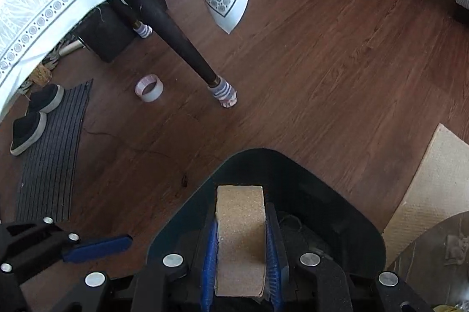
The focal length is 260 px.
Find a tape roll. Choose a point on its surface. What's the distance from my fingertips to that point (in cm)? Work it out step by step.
Where the fingertips would meet: pixel (243, 215), depth ≈ 12.9 cm
Tape roll: pixel (148, 95), depth ≈ 74.6 cm
Ahead = object depth - fingertip depth = 74.6 - 12.9 = 61.7 cm
Right of the fingertips ≈ -28.1 cm
Down from the fingertips ≈ -18.3 cm
Straight-line distance = √(ahead² + right² + down²) = √(61.7² + (-28.1)² + (-18.3)²) = 70.2 cm
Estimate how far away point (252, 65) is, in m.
0.729
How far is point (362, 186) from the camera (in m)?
0.519
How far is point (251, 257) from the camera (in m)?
0.103
